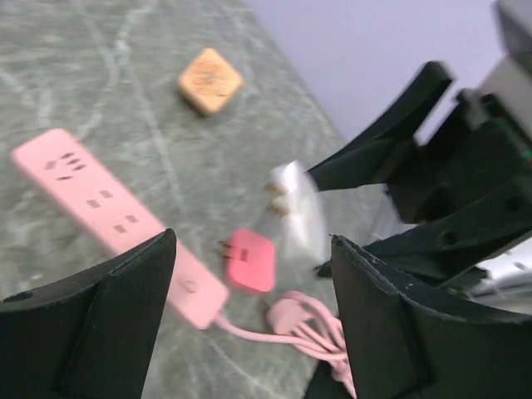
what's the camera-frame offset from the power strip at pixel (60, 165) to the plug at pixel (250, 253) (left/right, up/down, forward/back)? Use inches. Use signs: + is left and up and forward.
(-5.6, -3.3, 4.2)
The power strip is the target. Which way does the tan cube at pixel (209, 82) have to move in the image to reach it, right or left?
left
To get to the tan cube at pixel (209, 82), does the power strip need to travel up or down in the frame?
up
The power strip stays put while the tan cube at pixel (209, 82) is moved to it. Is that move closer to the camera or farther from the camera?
closer
